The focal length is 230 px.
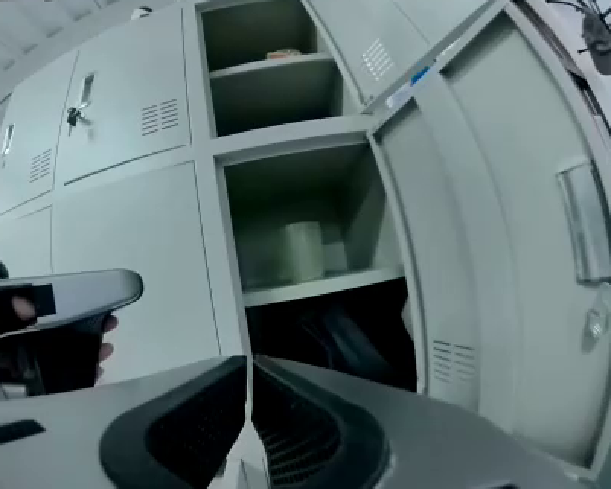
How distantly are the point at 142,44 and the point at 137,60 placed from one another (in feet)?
0.17

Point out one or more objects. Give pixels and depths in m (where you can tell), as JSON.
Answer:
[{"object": "dark bag", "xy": [329, 335], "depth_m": 0.338}, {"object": "cup", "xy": [302, 252], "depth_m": 0.393}, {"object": "open locker", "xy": [361, 287]}]

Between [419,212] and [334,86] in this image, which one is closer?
[419,212]

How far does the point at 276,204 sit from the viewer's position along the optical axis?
0.71 m

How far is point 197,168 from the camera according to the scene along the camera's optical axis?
11.85 inches

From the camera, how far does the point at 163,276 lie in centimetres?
27.3

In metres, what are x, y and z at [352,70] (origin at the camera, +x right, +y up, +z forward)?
(0.097, 0.303, 0.361)

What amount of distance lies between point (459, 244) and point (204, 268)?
1.036 feet

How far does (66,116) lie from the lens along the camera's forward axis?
0.27m

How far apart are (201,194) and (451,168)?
0.32m

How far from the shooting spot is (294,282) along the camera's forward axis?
38.5 centimetres

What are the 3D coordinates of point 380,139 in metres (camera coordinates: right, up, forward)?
(0.118, 0.158, 0.341)

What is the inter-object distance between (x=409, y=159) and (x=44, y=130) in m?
0.69

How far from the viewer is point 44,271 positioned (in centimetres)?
23.6

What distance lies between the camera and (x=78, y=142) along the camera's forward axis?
273 mm

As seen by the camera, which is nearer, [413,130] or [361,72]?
[413,130]

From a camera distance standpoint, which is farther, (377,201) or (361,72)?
(377,201)

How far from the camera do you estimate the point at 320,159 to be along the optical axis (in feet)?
1.53
